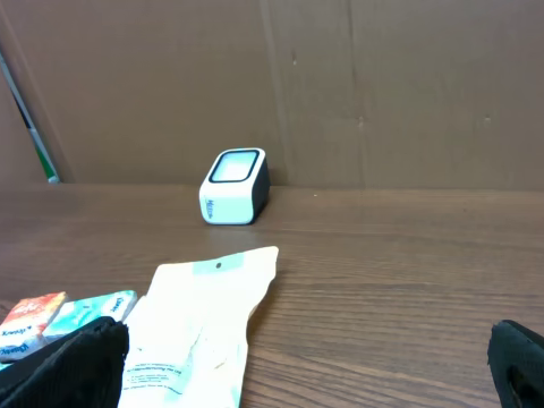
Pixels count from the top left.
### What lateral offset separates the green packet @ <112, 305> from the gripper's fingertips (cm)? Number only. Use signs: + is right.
-21.4

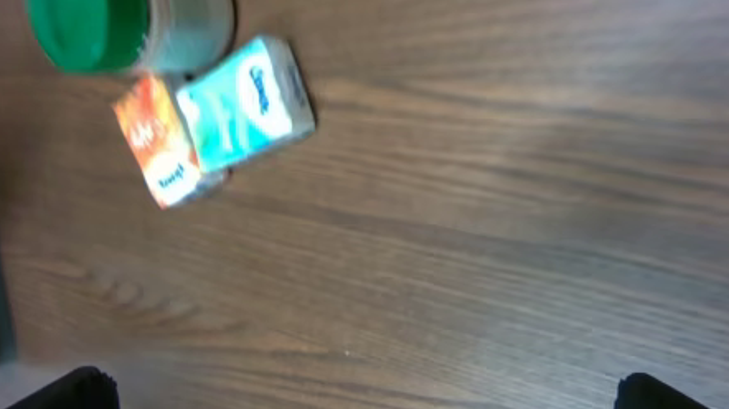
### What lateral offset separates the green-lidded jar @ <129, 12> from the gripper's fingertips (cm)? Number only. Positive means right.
-11.8

